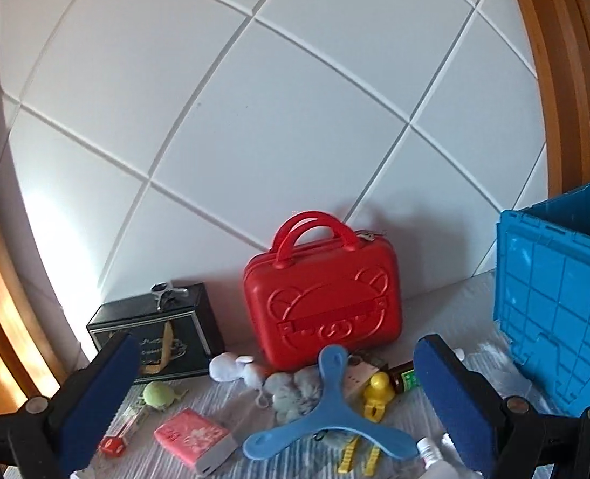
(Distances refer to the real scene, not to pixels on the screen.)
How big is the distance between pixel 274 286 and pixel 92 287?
0.471 m

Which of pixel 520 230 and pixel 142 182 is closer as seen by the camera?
pixel 520 230

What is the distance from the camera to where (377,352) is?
641 millimetres

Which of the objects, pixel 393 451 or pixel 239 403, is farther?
pixel 239 403

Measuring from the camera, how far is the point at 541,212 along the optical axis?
0.432 m

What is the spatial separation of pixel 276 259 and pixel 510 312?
408 mm

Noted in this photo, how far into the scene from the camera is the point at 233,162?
659 mm

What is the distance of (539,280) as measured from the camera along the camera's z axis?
354 mm

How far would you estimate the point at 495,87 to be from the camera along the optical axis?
0.679 meters

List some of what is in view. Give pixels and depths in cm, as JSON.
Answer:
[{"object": "black box", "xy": [159, 333], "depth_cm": 62.1}]

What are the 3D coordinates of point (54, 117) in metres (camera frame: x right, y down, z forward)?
(-0.535, -0.277, 0.561)

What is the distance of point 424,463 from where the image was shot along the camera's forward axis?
372mm

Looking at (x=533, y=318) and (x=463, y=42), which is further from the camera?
(x=463, y=42)

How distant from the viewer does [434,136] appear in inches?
27.46

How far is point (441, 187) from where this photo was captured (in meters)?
0.736

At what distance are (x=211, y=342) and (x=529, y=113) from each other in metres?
1.016

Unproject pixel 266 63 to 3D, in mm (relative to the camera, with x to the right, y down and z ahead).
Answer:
(-53, -359, 608)

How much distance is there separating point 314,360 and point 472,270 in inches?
20.42
